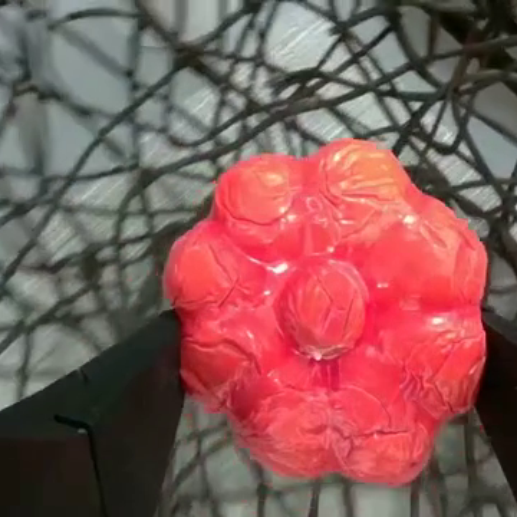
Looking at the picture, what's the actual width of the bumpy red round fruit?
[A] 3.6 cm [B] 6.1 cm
B
